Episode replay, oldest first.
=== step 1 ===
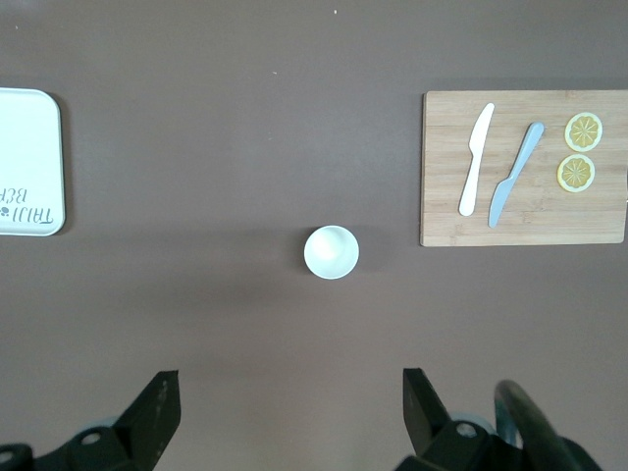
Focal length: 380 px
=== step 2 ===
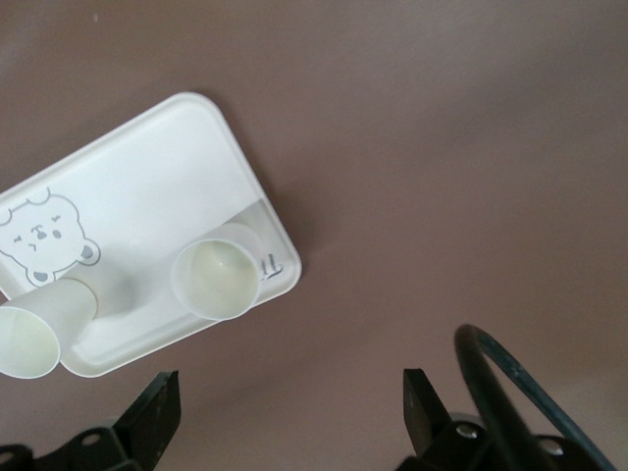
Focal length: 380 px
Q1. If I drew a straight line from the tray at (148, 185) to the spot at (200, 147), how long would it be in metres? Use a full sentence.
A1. The direct distance between the tray at (148, 185) and the spot at (200, 147) works out to 0.067 m.

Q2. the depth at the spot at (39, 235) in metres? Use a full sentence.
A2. Relative to the camera, the spot at (39, 235) sits at a depth of 0.391 m.

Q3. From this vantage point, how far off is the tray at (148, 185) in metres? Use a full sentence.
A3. Measured from the camera, the tray at (148, 185) is 0.375 m away.

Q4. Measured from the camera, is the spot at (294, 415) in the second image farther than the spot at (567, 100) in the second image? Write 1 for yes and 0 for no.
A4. 1

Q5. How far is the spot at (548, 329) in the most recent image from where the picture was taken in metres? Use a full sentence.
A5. Relative to the camera, the spot at (548, 329) in the most recent image sits at a depth of 0.428 m.

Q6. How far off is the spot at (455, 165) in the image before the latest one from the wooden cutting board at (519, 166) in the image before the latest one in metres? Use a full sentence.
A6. Measured point to point, the wooden cutting board at (519, 166) in the image before the latest one and the spot at (455, 165) in the image before the latest one are 0.101 m apart.

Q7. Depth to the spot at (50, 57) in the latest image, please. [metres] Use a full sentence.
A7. The camera sees the spot at (50, 57) in the latest image at a depth of 0.342 m.

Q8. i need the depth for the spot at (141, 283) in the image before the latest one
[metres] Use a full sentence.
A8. The distance between the lens and the spot at (141, 283) in the image before the latest one is 0.614 m.

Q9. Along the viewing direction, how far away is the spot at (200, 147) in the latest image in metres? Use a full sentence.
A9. The spot at (200, 147) in the latest image is at a depth of 0.363 m.

